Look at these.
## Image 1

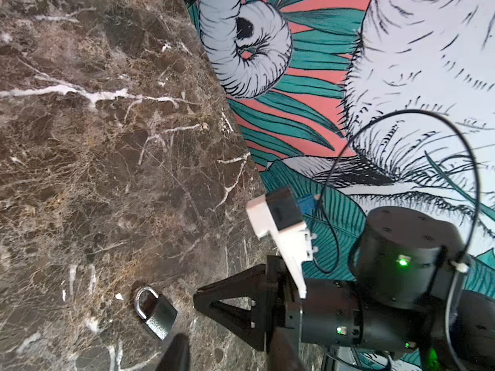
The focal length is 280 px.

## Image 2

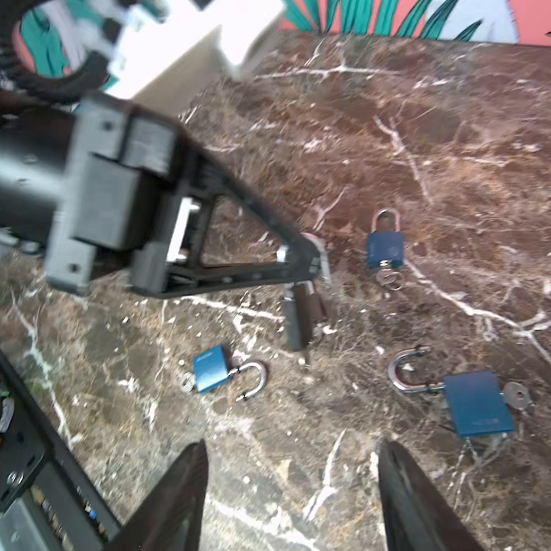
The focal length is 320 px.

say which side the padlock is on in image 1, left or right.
Left.
